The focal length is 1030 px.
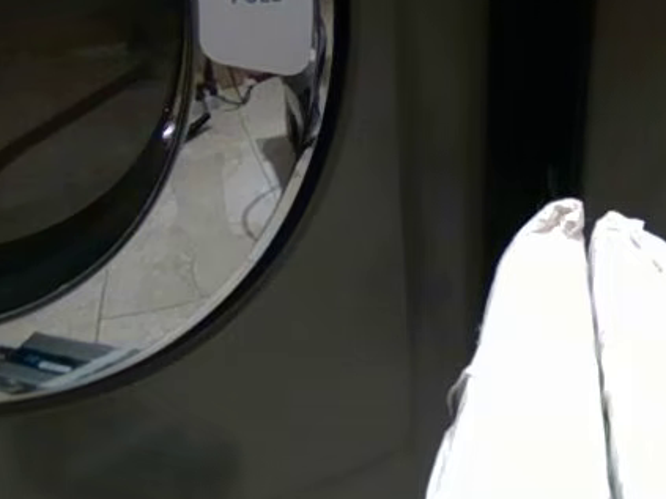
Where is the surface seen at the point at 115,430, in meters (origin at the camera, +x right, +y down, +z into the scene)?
(-0.135, 0.116, 0.683)

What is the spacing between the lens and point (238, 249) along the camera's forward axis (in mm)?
576

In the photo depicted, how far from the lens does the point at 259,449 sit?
2.244 feet

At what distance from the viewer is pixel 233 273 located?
587 mm

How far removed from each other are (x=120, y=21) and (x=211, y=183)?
0.090 m

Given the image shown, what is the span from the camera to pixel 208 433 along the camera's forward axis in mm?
678

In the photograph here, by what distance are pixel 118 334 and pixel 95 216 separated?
0.077 meters

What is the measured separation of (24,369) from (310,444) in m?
0.178

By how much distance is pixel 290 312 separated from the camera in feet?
2.004

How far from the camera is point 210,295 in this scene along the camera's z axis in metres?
0.598

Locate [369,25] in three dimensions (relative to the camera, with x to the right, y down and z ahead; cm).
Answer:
(1.9, -10.5, 50.3)

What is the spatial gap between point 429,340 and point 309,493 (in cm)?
15.7

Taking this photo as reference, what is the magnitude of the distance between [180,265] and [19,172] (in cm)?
9.3

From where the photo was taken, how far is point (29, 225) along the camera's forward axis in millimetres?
592

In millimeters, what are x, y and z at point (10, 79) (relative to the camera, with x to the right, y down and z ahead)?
(-154, -82, 543)

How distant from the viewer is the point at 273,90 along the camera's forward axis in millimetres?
518

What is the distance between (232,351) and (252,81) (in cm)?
18.4

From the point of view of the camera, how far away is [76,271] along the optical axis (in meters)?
0.596
